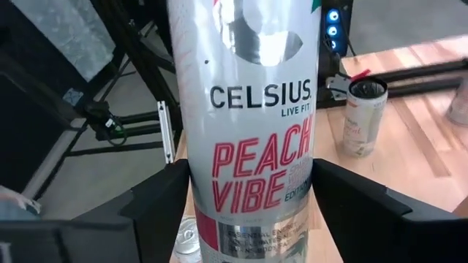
How big a vertical shift, in the end effector's frame, aims the gripper at the silver can at pixel (191, 244)? Report lengths in millimetres. Down 194 millimetres
How much more forward travel do the fingers need to be level with the silver can at pixel (191, 244)? Report lengths in millimetres. Approximately 143 millimetres
how much distance between gripper fingers and the tall can at pixel (246, 42)
Report lengths in millimetres. Approximately 58 millimetres
The gripper must shift which way to line up with the silver can at pixel (191, 244), left or right? Left
